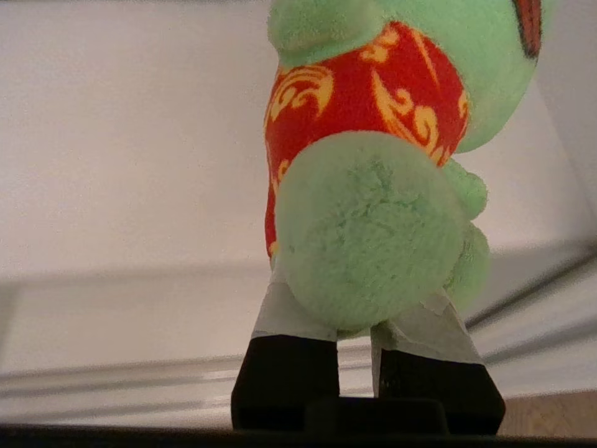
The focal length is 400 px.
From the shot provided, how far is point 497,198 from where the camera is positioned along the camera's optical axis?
1.174 feet

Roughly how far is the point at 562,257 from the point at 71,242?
0.422m

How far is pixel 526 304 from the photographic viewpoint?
15.39 inches

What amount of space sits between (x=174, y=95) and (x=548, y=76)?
0.378m

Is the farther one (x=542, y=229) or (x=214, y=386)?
(x=214, y=386)

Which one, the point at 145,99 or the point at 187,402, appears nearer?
the point at 145,99

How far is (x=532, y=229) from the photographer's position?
1.119 ft

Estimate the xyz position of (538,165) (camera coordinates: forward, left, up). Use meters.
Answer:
(0.375, -0.229, 0.055)

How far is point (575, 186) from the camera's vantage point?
361mm

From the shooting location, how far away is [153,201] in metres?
0.352

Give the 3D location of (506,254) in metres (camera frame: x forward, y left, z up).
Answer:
(0.335, -0.177, -0.026)

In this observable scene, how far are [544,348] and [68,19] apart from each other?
619 mm

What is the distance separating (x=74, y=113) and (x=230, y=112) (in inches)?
5.98

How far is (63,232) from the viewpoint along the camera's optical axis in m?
0.337

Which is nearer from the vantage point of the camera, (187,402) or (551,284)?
(551,284)

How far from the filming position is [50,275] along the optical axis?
0.320 m

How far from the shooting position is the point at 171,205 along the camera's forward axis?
351mm

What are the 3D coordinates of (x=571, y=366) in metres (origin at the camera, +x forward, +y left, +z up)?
(0.352, -0.246, -0.129)

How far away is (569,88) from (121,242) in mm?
424

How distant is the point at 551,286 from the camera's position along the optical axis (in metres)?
0.362

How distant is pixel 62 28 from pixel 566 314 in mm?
586
